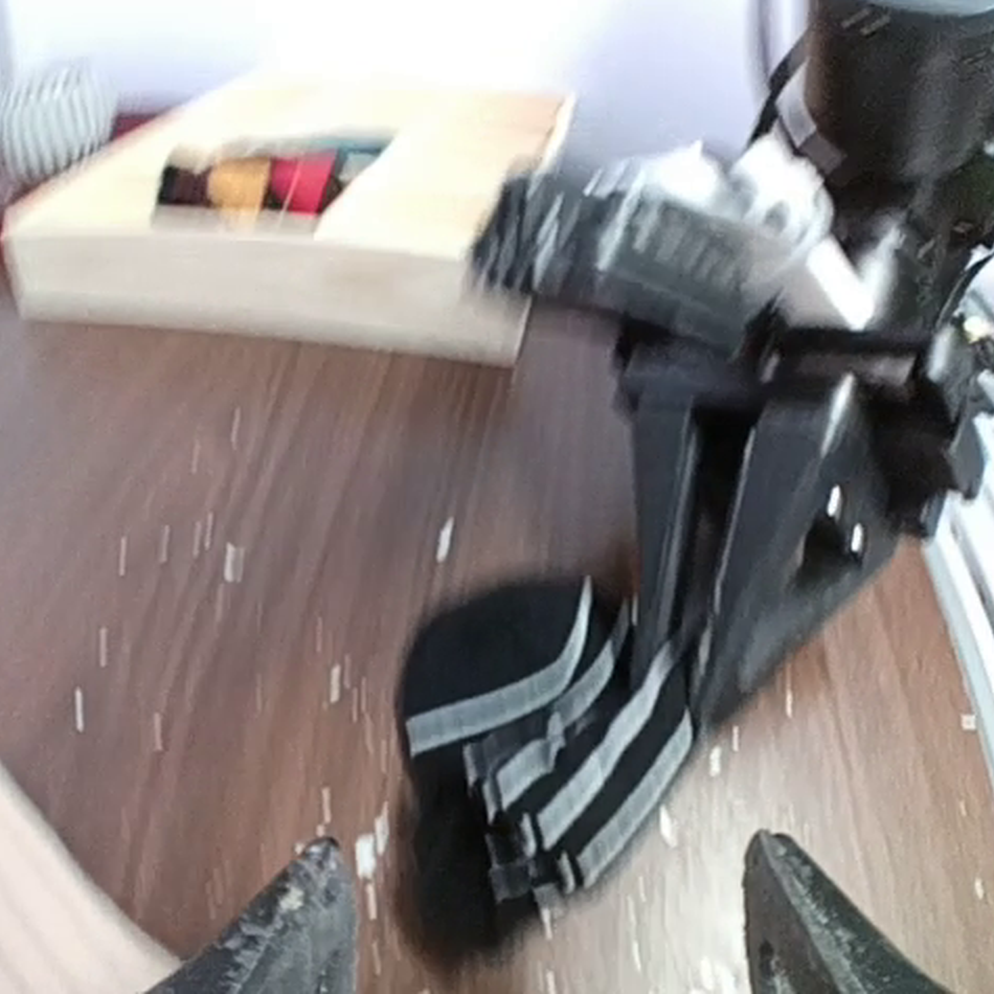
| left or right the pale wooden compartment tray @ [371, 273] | left |
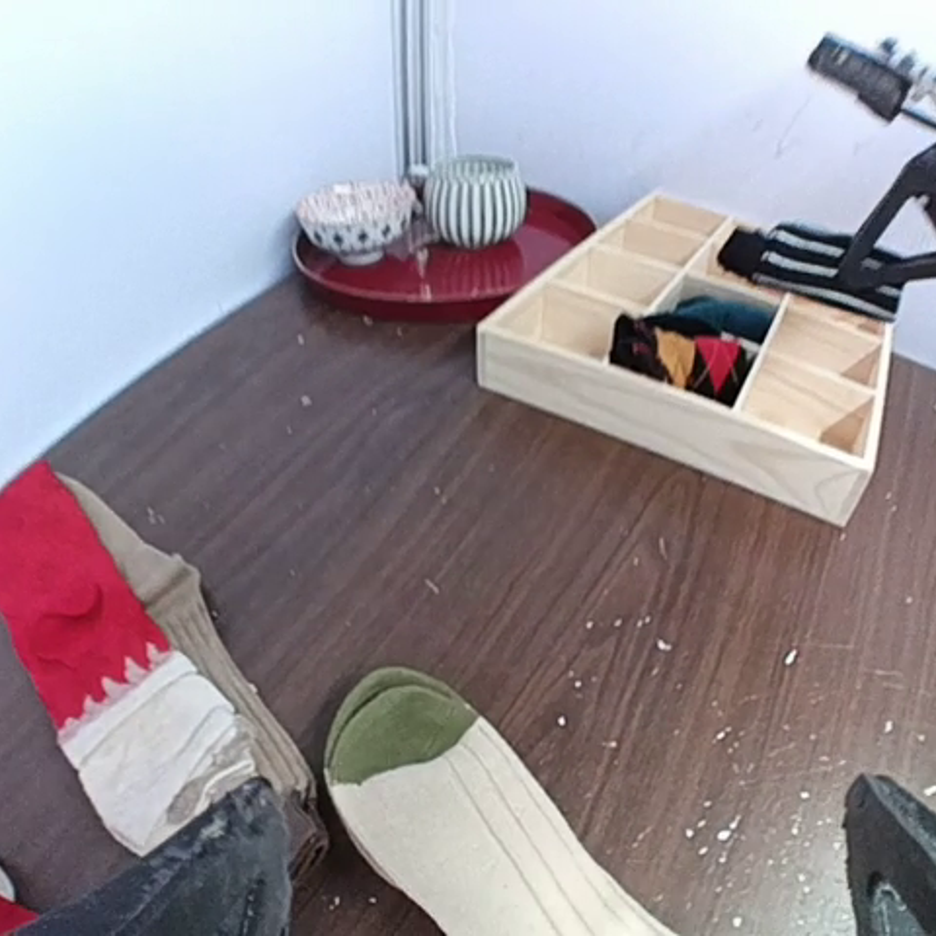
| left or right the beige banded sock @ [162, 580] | left |
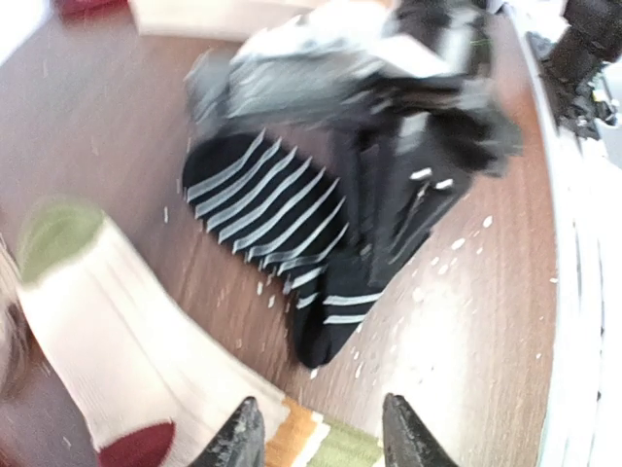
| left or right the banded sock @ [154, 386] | left |
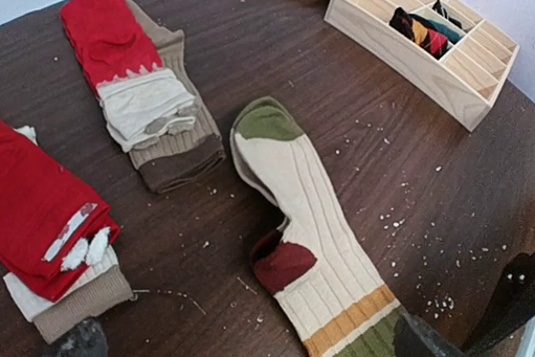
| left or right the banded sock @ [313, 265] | right |
